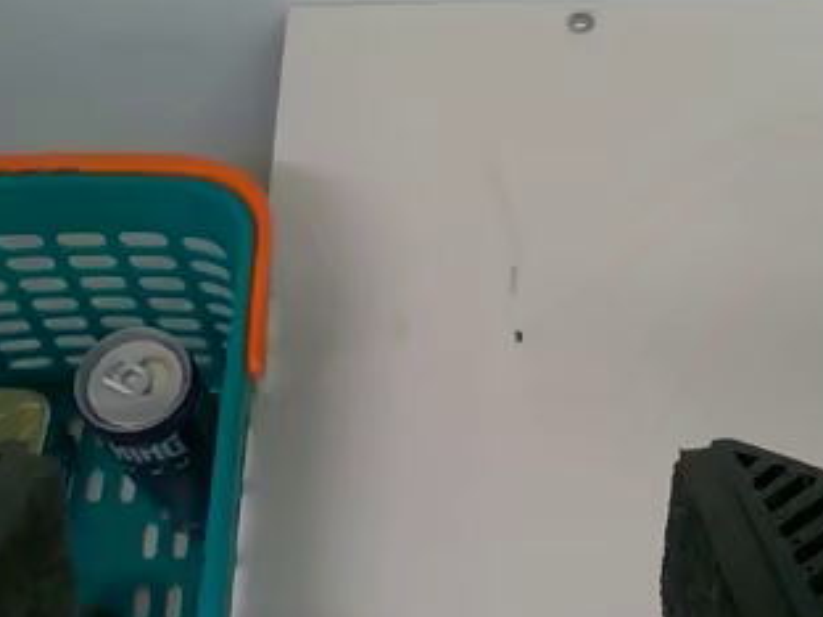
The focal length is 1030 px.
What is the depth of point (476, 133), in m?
0.553
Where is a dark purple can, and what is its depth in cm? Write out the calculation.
Position in the image: (141, 394)
Opposite edges: (117, 459), (206, 392)
Size in the image = sqrt((206 - 117)^2 + (459 - 392)^2) = 111 px
Real size: about 5.3 cm
Distance = focal length * real size / size in the image = 1030 * 5.3 / 111 = 49.2 cm
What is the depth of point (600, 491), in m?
0.462
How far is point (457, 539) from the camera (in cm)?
45.4
